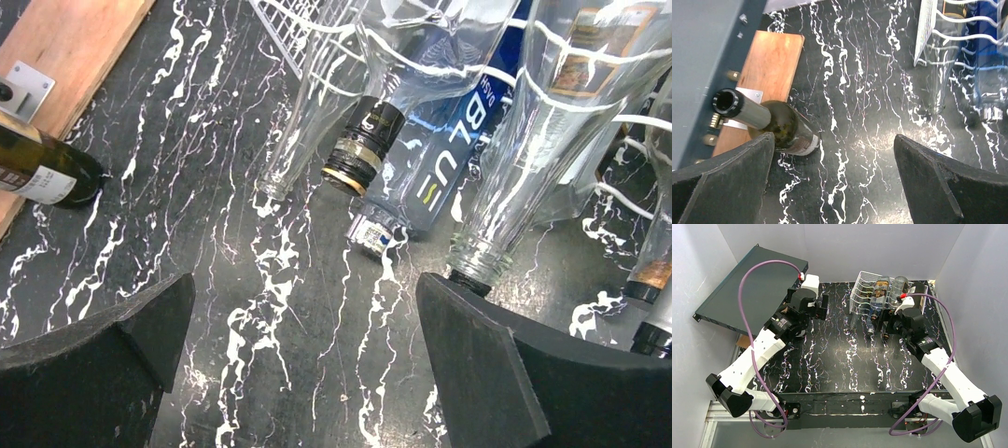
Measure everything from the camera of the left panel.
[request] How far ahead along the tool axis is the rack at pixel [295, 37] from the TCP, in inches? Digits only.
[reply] 14.5
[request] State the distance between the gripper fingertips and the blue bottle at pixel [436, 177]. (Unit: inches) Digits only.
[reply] 7.5
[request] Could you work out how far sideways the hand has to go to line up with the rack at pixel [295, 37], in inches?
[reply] left: 0.3
